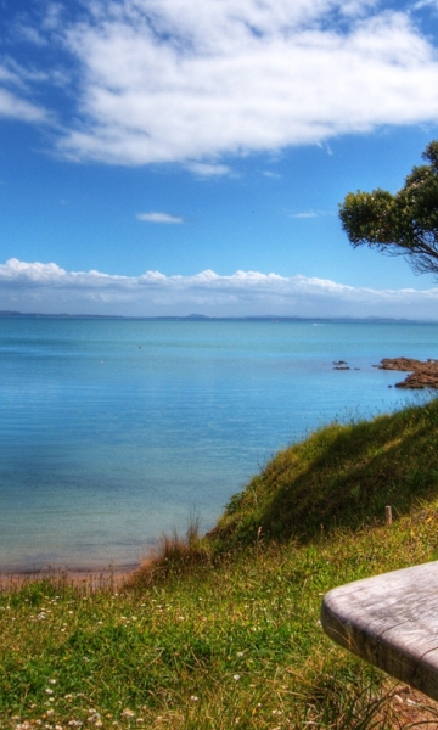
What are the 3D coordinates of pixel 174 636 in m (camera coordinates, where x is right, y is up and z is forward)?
(-0.34, -2.10, 5.63)

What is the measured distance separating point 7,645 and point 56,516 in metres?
10.8

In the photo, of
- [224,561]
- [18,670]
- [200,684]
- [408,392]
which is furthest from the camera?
[408,392]

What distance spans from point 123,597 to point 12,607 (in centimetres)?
131

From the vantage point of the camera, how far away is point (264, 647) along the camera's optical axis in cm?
508

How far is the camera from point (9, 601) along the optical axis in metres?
8.60

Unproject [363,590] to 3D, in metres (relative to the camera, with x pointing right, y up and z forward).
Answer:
(0.51, -0.80, 2.55)

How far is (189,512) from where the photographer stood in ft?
56.4

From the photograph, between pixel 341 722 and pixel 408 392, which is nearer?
pixel 341 722

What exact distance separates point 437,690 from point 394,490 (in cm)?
935

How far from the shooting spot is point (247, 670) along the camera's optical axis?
186 inches

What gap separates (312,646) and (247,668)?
1.48 ft

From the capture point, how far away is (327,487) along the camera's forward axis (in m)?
13.0

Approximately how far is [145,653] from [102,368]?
63063 millimetres

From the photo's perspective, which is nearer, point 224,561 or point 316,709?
point 316,709

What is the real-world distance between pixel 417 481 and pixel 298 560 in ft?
12.7

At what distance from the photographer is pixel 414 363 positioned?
226 ft

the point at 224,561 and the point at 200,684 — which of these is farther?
the point at 224,561

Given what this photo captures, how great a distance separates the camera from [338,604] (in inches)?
96.3

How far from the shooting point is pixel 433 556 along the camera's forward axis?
6.55 m

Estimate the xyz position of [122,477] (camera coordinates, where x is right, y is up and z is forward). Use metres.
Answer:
(-2.78, -3.25, 21.08)

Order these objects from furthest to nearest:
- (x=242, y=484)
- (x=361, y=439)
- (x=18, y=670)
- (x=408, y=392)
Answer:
1. (x=408, y=392)
2. (x=242, y=484)
3. (x=361, y=439)
4. (x=18, y=670)

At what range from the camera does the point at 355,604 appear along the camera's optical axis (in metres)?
2.43
